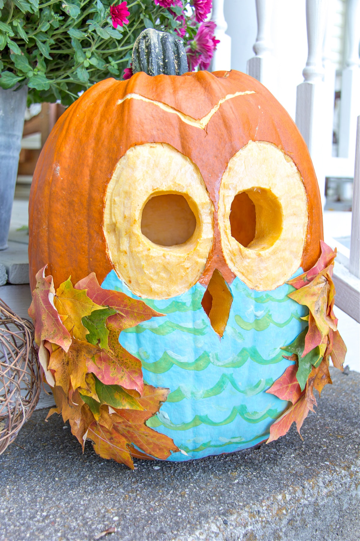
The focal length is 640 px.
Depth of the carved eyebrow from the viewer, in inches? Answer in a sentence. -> From the lens, the carved eyebrow is about 25.9 inches away.
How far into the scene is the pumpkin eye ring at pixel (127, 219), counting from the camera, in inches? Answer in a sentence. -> The pumpkin eye ring at pixel (127, 219) sits 25.5 inches from the camera.
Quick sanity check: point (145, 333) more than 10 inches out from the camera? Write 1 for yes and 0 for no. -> 1
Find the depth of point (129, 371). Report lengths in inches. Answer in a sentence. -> From the viewpoint of this photo, point (129, 371) is 25.8 inches away.
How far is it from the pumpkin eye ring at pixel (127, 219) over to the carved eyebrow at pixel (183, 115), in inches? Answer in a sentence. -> The pumpkin eye ring at pixel (127, 219) and the carved eyebrow at pixel (183, 115) are 4.8 inches apart.
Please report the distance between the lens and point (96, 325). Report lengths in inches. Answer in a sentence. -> Point (96, 325) sits 25.8 inches from the camera.
